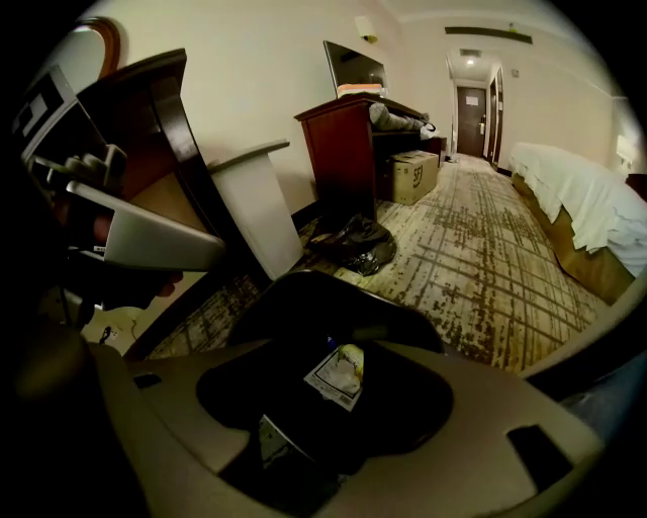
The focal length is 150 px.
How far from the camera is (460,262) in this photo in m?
0.556

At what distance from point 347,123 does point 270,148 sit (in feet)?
1.353

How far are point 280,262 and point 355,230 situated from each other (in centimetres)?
36.5

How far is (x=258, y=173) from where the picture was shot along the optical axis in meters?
0.474

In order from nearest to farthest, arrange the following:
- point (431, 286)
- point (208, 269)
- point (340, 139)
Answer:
point (208, 269), point (431, 286), point (340, 139)

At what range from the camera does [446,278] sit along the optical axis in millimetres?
522

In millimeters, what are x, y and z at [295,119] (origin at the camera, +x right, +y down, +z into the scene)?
(-168, -818, 689)

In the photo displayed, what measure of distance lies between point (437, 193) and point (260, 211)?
140.1 cm

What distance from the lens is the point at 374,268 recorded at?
1.973 feet

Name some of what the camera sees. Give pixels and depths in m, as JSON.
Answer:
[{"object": "pale printed wrapper", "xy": [334, 375], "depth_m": 0.304}, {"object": "dark dresser", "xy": [349, 143], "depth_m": 0.639}]

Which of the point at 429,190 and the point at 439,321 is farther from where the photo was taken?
the point at 429,190

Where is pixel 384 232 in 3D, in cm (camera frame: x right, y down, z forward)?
(26.6, -12.7, 64.3)

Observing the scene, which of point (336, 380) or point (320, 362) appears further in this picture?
point (320, 362)

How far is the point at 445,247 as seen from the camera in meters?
0.641

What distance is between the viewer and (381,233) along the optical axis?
0.635 m

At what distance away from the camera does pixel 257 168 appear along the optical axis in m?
0.463

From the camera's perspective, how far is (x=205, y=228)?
0.631 m

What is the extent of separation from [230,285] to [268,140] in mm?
816
